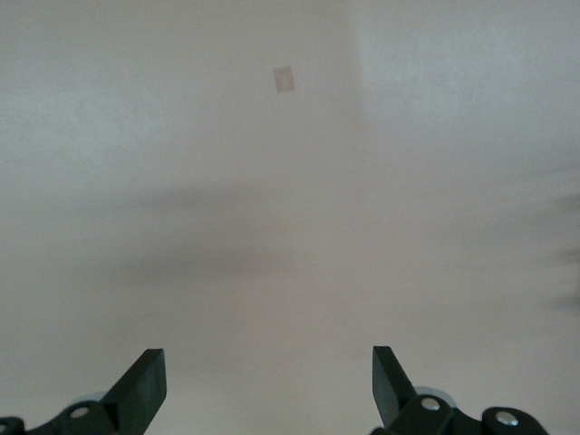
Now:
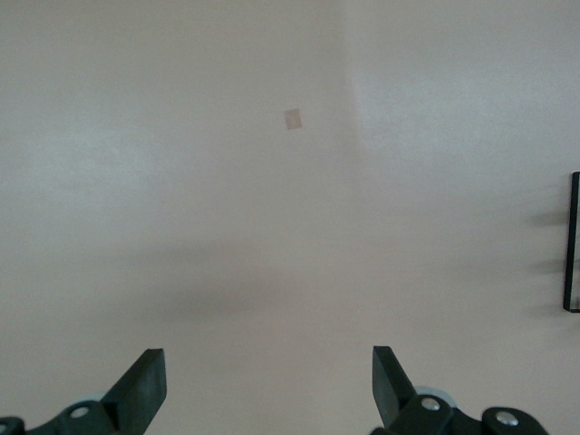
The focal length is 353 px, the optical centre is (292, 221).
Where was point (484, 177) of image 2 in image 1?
[510, 151]
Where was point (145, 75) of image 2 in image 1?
[101, 22]
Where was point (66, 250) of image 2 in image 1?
[28, 232]
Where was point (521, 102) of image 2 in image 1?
[566, 58]
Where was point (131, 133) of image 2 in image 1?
[91, 96]
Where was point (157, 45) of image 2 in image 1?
out of view
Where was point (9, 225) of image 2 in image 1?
out of view
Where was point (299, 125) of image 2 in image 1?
[291, 87]
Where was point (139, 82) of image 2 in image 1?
[94, 30]
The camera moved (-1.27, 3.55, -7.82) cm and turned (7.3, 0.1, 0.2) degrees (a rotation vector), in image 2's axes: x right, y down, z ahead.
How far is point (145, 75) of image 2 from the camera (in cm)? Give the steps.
Same point in image 1: (101, 22)
Lens distortion: small
Corrected for the turn = (101, 22) rotated by (-7.3, -0.1, -0.2) degrees = (111, 78)
Parallax in x = 111 − 145 = -34 px
Pixels from centre = 111 − 292 = -181 px
Depth = (focal length × move right − pixels from centre × move ahead) ÷ parallax = (353 × (-1.27) − (-181) × (-7.82)) ÷ (-34) = (-448.31 − 1415.42) ÷ (-34) = -1863.73 ÷ (-34) = 54.8 cm
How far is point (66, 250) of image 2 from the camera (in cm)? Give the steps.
Same point in image 1: (28, 232)
Lens distortion: small
Corrected for the turn = (28, 232) rotated by (-7.3, -0.1, -0.2) degrees = (24, 278)
Parallax in x = 24 − 66 = -42 px
Pixels from centre = 24 − 292 = -268 px
Depth = (focal length × move right − pixels from centre × move ahead) ÷ parallax = (353 × (-1.27) − (-268) × (-7.82)) ÷ (-42) = (-448.31 − 2095.76) ÷ (-42) = -2544.07 ÷ (-42) = 60.6 cm
